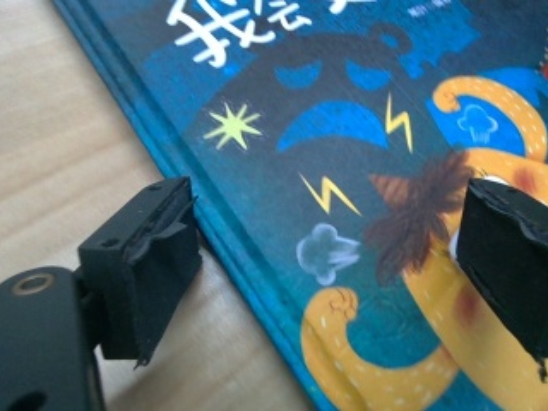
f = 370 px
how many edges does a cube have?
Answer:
12 edges
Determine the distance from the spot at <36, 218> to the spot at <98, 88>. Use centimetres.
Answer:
4.7 centimetres
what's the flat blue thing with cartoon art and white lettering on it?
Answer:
a children's book
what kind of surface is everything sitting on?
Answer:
light wood surface
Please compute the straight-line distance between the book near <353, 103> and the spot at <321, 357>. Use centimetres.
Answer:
8.0 centimetres
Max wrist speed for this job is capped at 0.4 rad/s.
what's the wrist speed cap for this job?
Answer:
The wrist speed is capped at 0.4 rad/s.
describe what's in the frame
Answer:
A blue illustrated book with Chinese characters and a yellow cartoon character lies on a wooden surface, with black gripper fingers at the left and right edges.
